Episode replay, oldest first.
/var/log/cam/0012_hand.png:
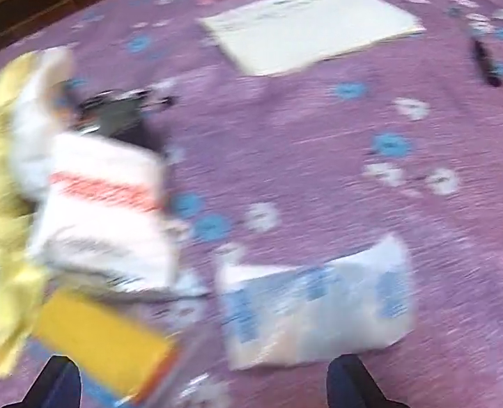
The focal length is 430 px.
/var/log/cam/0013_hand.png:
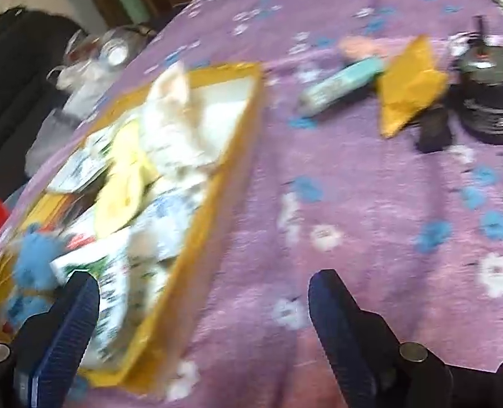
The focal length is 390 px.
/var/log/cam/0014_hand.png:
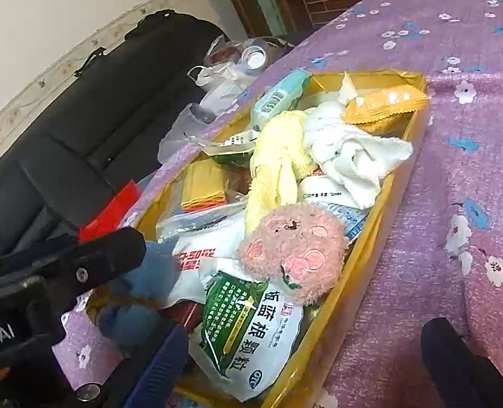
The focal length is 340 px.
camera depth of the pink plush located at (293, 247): 15 centimeters
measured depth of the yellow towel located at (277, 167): 24 centimeters
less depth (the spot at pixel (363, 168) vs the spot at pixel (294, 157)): the spot at pixel (363, 168)
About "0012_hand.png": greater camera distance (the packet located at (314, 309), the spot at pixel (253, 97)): the spot at pixel (253, 97)
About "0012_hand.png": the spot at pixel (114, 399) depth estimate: 18 centimeters
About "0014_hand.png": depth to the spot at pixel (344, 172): 19 centimeters
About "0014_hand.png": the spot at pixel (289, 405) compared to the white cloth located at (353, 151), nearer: the spot at pixel (289, 405)
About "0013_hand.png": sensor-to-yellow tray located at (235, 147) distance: 27 centimeters
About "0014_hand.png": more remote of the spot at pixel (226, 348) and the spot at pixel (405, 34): the spot at pixel (405, 34)
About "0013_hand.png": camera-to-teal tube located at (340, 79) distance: 28 centimeters
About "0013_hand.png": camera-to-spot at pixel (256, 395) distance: 18 centimeters
